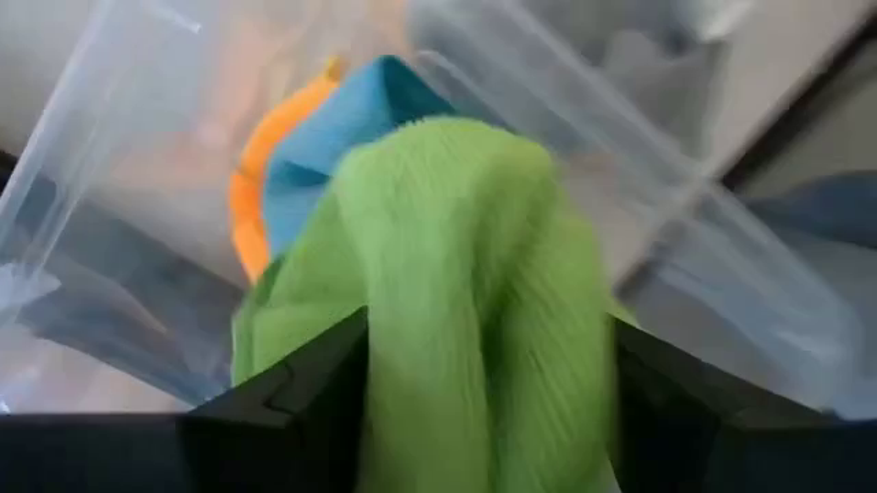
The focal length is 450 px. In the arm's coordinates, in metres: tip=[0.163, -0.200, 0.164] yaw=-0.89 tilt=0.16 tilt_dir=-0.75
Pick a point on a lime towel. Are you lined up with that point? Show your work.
Lime towel: at (467, 247)
Going straight down, the gripper lands at: (482, 327)
Error right in the picture ≈ -0.008 m
Error up in the picture ≈ 0.027 m
Picture right, in the arm's axes = (cos(yaw), sin(yaw)) = (cos(-0.89), sin(-0.89)) = (0.629, -0.777)
Picture up, in the arm's axes = (-sin(yaw), cos(yaw)) = (0.777, 0.629)
Move = error right * picture right + error up * picture up = -0.008 * (0.629, -0.777) + 0.027 * (0.777, 0.629) = (0.016, 0.023) m
New position = tip + move = (0.163, -0.200) + (0.016, 0.023) = (0.179, -0.177) m
Length of the move = sqrt(0.016^2 + 0.023^2) = 0.028 m
Lined up (within 0.02 m)? 0.028 >= 0.02, so no
